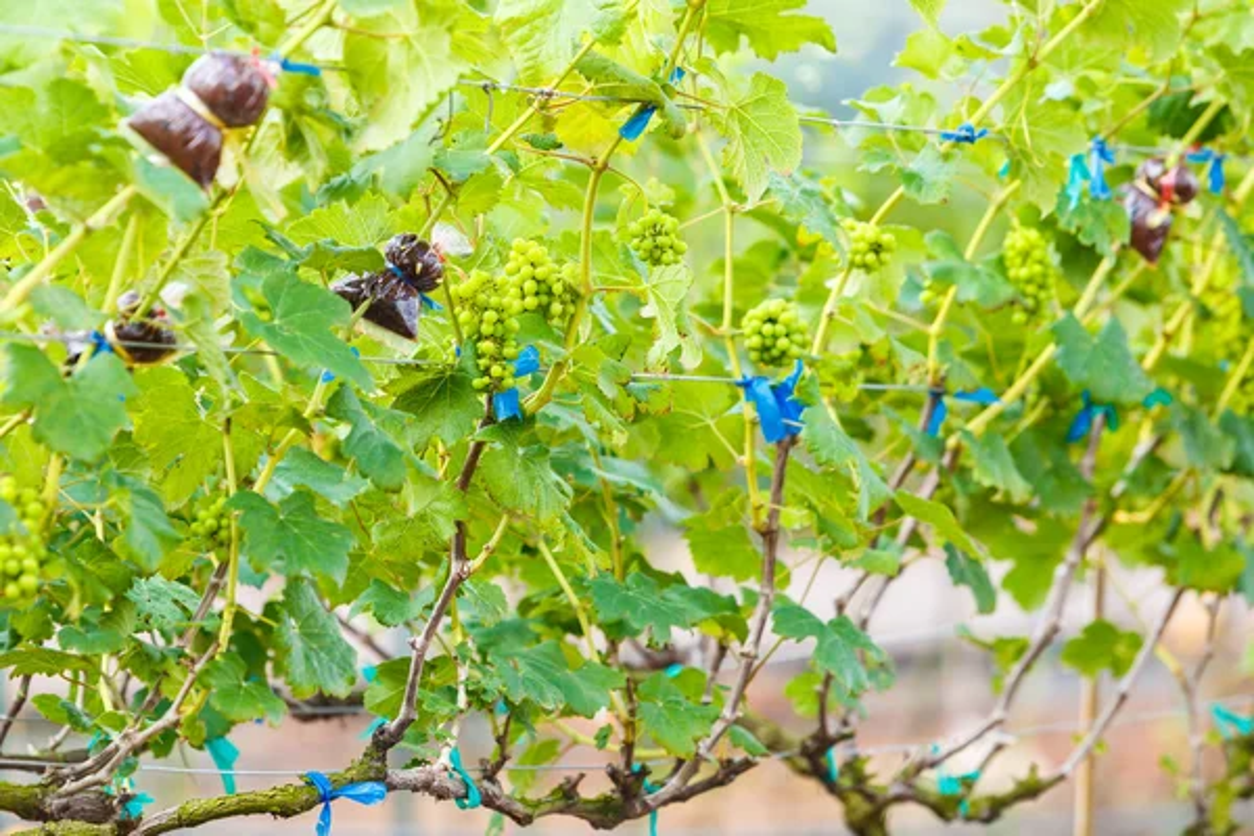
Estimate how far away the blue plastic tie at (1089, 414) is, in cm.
612.7
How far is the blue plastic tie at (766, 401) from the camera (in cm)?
539.8
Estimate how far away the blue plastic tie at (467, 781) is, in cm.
521.0
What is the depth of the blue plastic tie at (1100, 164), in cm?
584.1
